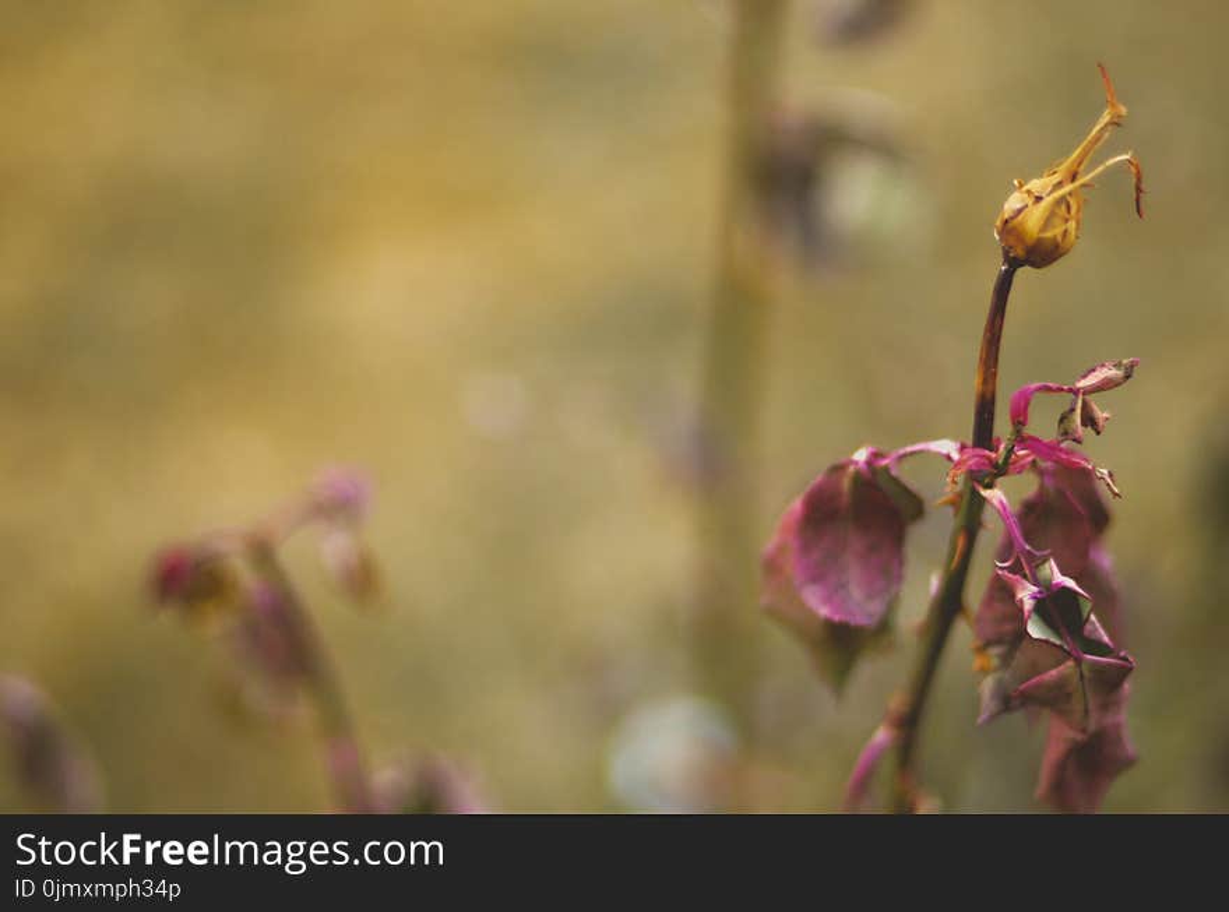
What depth would a depth sensor at the camera report for the yellow seed pod located at (1062, 196)?
(A) 0.639 meters
(B) 0.412 meters
(C) 0.171 meters
(D) 0.266 meters
-> (D)
What depth would a depth sensor at the camera report for point (1069, 504)?
(A) 0.603 meters
(B) 0.303 meters
-> (B)
What depth would a depth sensor at the camera report for point (1056, 620)?
(A) 0.192 meters
(B) 0.284 meters
-> (B)
What depth would a depth sensor at the camera report for point (1050, 676)?
(A) 0.767 meters
(B) 0.288 meters
(C) 0.470 meters
(D) 0.176 meters
-> (B)
What depth would a depth sensor at the camera report for point (784, 553)?
(A) 0.150 meters
(B) 0.319 meters
-> (B)
Distance, point (784, 553) to the yellow seed pod located at (1062, 196)?
(A) 0.084 meters
(B) 0.178 meters
-> (A)
